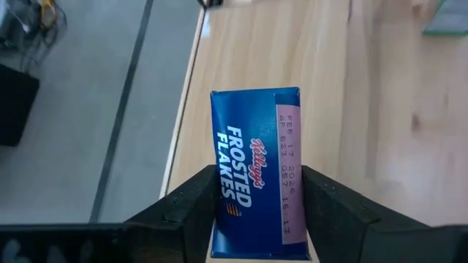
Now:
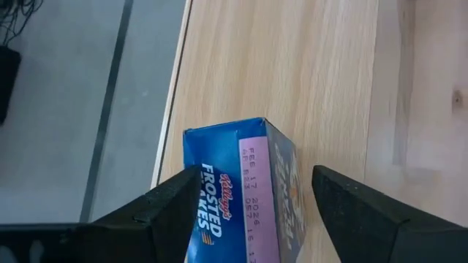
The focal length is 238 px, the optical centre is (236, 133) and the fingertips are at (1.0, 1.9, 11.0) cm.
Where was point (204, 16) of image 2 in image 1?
[208, 56]
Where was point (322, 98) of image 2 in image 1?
[303, 121]
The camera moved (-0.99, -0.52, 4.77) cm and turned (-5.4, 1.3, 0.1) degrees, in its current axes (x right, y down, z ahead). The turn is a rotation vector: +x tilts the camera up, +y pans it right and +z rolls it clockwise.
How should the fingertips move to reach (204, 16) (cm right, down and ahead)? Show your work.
Match in image 1: (208, 56)
Lens distortion: small
With the camera's turn undone = (208, 56) rotated by (5.4, -1.3, -0.1) degrees = (201, 30)
Shift in y = 30 - 16 = 14 px
Pixels from centre = 30 - 133 = -103 px
Depth = (focal length · move down - pixels from centre · move ahead) / shift = (238 · (-0.52) - (-103) · 4.77) / 14 = (-123.76 - (-491.31)) / 14 = 367.55 / 14 = 26.3 cm
Right of the camera ≈ -3.5 cm
Down from the camera ≈ -13.1 cm
Offset = (right, down, depth) - fingertips = (-3.5, -13.1, 26.3) - (1.0, 1.9, 11.0) = (-4.5, -15.0, 15.3) cm
Between the fingers? no
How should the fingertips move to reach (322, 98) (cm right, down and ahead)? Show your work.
Match in image 1: (303, 121)
Lens distortion: small
With the camera's turn undone = (303, 121) rotated by (5.4, -1.3, -0.1) degrees = (298, 98)
Shift in x = 298 - 322 = -24 px
Pixels from centre = 298 - 236 = 62 px
Depth = (focal length · move right - pixels from centre · move ahead) / shift = (238 · (-0.99) - 62 · 4.77) / (-24) = (-235.62 - 295.74) / (-24) = -531.36 / (-24) = 22.1 cm
Right of the camera = (x - centre x) · depth / focal length = (322 - 236) · 22.1 / 238 = 8.0 cm
Down from the camera = (y - centre y) · depth / focal length = (98 - 133) · 22.1 / 238 = -3.2 cm
Offset = (right, down, depth) - fingertips = (8.0, -3.2, 22.1) - (1.0, 1.9, 11.0) = (7.0, -5.1, 11.1) cm
Between the fingers? no
